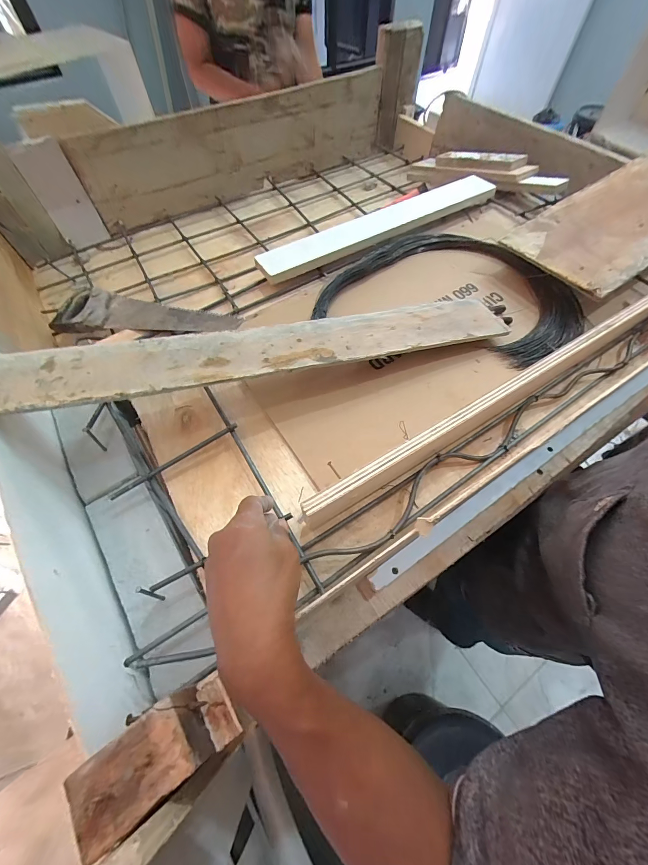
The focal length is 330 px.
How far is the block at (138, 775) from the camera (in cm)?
19.6
